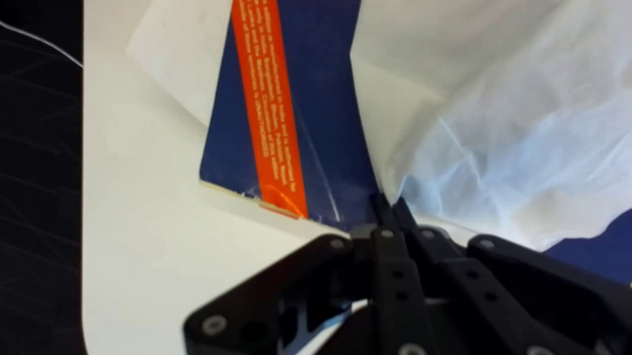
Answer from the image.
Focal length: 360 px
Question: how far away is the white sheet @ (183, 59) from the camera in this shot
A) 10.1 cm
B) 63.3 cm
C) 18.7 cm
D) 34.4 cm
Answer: C)

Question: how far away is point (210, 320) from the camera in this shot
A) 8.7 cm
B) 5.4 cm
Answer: A)

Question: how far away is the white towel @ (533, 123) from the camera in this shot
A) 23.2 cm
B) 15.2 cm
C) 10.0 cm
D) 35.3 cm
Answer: B)

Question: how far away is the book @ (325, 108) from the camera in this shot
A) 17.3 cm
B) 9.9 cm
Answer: A)

